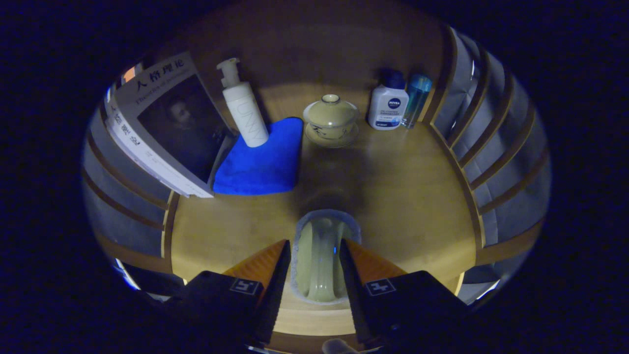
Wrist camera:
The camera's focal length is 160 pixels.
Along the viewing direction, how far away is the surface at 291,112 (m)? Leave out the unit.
0.249
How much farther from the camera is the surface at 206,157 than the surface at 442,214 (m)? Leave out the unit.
0.037
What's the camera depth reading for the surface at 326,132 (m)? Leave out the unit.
0.209
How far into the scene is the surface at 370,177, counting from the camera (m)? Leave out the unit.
0.210
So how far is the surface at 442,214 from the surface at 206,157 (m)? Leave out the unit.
0.371
